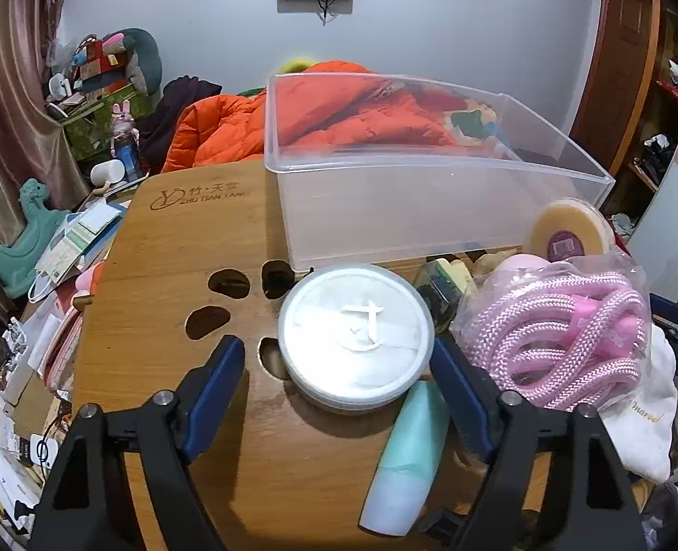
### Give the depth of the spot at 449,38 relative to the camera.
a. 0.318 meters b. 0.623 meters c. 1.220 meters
c

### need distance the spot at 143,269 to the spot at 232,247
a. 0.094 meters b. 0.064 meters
b

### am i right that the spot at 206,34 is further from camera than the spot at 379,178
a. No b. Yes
b

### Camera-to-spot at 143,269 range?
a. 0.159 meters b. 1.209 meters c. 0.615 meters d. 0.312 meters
a

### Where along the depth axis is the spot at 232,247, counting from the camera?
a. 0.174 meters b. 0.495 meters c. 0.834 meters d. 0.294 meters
a

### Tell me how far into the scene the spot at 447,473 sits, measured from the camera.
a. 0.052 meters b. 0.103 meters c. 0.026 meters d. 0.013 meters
b

